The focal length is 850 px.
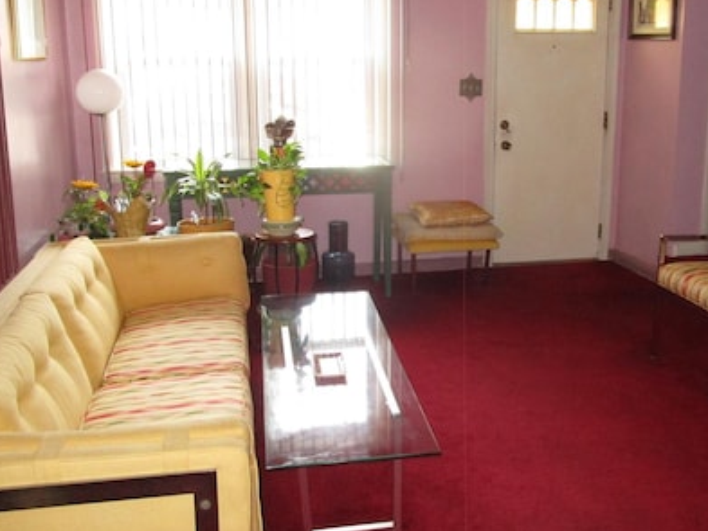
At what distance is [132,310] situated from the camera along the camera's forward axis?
153 inches

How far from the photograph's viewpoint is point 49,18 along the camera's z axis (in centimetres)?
481

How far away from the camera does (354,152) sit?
18.9 feet

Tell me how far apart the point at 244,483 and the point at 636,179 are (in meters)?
4.60

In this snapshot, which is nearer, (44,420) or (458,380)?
(44,420)

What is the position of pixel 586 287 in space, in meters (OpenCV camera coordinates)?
(1.55, 0.15, 5.61)

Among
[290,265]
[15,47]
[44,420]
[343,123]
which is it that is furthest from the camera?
[343,123]

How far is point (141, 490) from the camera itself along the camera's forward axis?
1962 mm

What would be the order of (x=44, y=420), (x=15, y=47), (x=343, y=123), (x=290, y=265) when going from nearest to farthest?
(x=44, y=420) → (x=15, y=47) → (x=290, y=265) → (x=343, y=123)

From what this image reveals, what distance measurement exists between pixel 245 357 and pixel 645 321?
2630 mm

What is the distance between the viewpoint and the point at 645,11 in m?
5.57

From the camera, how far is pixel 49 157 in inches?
185

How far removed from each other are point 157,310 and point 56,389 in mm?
1240

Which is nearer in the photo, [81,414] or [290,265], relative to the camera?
[81,414]

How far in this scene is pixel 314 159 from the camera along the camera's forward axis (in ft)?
18.3

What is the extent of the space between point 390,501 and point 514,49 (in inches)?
146

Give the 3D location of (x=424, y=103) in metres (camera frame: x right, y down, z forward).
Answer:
(0.48, -1.11, 5.76)

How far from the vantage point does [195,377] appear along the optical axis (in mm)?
3090

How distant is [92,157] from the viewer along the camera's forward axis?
5.48 metres

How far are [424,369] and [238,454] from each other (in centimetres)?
236

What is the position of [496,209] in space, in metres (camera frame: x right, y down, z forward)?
(1.02, -0.40, 6.04)

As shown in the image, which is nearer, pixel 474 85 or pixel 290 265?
pixel 290 265

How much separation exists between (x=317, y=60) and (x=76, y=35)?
4.87 feet
